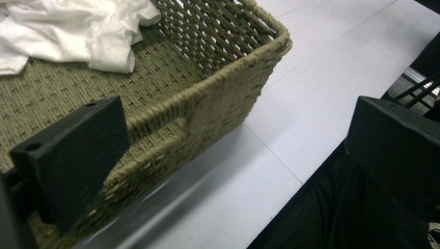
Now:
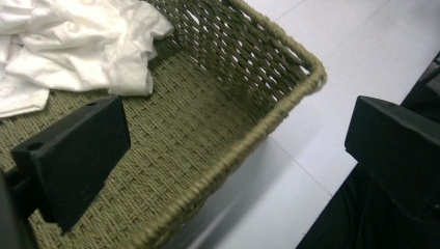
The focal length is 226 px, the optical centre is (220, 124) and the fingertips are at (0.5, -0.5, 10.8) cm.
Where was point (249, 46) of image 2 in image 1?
[225, 22]
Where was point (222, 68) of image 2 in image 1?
[203, 53]
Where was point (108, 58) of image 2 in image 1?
[93, 34]
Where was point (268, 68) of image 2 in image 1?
[242, 43]
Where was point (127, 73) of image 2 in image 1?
[110, 48]
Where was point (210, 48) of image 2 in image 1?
[192, 32]
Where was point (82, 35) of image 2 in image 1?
[69, 9]
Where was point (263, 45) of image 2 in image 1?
[237, 19]
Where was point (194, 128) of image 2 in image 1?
[170, 107]
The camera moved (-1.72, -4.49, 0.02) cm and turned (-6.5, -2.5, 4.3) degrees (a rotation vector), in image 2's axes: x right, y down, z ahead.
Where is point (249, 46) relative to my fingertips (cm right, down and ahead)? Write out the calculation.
Match in image 1: (225, 22)
Lens distortion: small
Without the rotation = (225, 22) rotated by (6.5, 2.5, -4.3) degrees = (226, -11)
Parallax in y = -11 - 46 = -57 px
Pixels from centre = -11 - 124 = -135 px
Depth = (focal length · move down - pixels from centre · move ahead) / parallax = (226 · (-4.49) - (-135) · 0.02) / (-57) = (-1014.74 - (-2.7)) / (-57) = -1012.04 / (-57) = 17.8 cm
Right of the camera = (x - centre x) · depth / focal length = (249 - 220) · 17.8 / 226 = 2.3 cm
Down from the camera = (y - centre y) · depth / focal length = (46 - 124) · 17.8 / 226 = -6.1 cm
Offset = (right, down, depth) - fingertips = (2.3, -6.1, 17.8) - (0.5, -0.5, 10.8) = (1.8, -5.6, 7.0) cm
Would closing now pinch that exact spot? no
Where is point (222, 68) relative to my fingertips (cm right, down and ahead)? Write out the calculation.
Match in image 1: (203, 53)
Lens distortion: small
Without the rotation = (203, 53) rotated by (6.5, 2.5, -4.3) degrees = (206, 25)
Parallax in y = 25 - 68 = -43 px
Pixels from centre = 25 - 124 = -99 px
Depth = (focal length · move down - pixels from centre · move ahead) / parallax = (226 · (-4.49) - (-99) · 0.02) / (-43) = (-1014.74 - (-1.98)) / (-43) = -1012.76 / (-43) = 23.6 cm
Right of the camera = (x - centre x) · depth / focal length = (222 - 220) · 23.6 / 226 = 0.2 cm
Down from the camera = (y - centre y) · depth / focal length = (68 - 124) · 23.6 / 226 = -5.8 cm
Offset = (right, down, depth) - fingertips = (0.2, -5.8, 23.6) - (0.5, -0.5, 10.8) = (-0.3, -5.3, 12.8) cm
Would closing now pinch that exact spot? no
